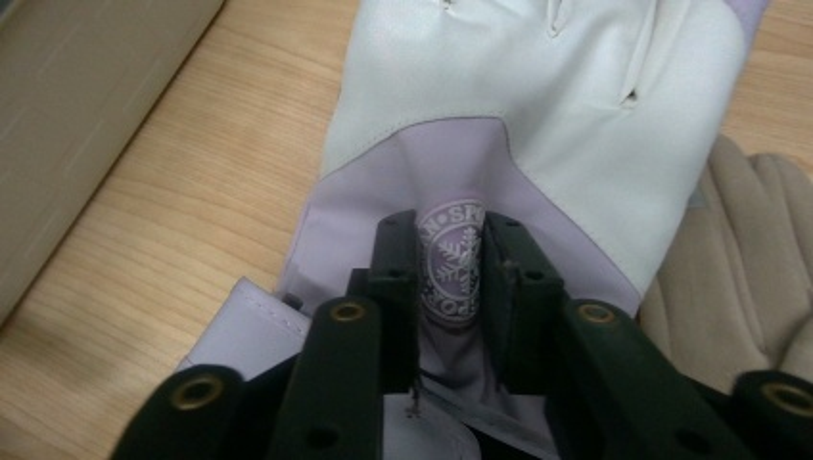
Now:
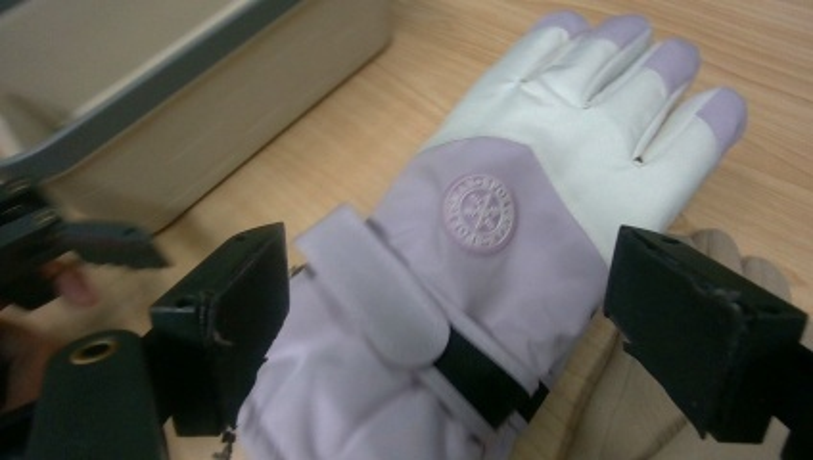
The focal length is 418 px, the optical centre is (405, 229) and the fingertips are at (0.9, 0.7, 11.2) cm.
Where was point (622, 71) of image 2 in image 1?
out of view
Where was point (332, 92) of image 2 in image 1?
[174, 80]
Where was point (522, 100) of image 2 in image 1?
[461, 37]
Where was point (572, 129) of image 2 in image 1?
[542, 70]
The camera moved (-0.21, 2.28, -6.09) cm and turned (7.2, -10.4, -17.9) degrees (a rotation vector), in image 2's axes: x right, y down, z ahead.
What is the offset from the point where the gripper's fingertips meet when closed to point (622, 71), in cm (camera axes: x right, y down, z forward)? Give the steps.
Match in image 1: out of view, so can't triangulate
Depth: about 17.6 cm
Right of the camera = (x - centre x) * depth / focal length = (622 - 405) * 17.6 / 418 = 9.1 cm
Down from the camera = (y - centre y) * depth / focal length = (71 - 229) * 17.6 / 418 = -6.7 cm
From the fingertips = (right, down, depth) - fingertips = (9.1, -6.7, 17.6) - (0.9, 0.7, 11.2) = (8.2, -7.4, 6.4) cm
Would closing now pinch that exact spot? no
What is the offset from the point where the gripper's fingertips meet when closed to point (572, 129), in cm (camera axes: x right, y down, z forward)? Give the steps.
Match in image 1: (542, 70)
Lens distortion: small
Corrected for the turn = (542, 70) rotated by (-7.2, 10.4, 17.9) degrees = (663, 179)
Shift in x = 663 - 572 = 91 px
Pixels from centre = 663 - 405 = 258 px
Depth = (focal length * move right - pixels from centre * move ahead) / shift = (418 * (-0.21) - 258 * (-6.09)) / 91 = (-87.78 - (-1571.22)) / 91 = 1483.44 / 91 = 16.3 cm
Right of the camera = (x - centre x) * depth / focal length = (572 - 405) * 16.3 / 418 = 6.5 cm
Down from the camera = (y - centre y) * depth / focal length = (129 - 229) * 16.3 / 418 = -3.9 cm
From the fingertips = (right, down, depth) - fingertips = (6.5, -3.9, 16.3) - (0.9, 0.7, 11.2) = (5.6, -4.6, 5.1) cm
Would closing now pinch that exact spot? no
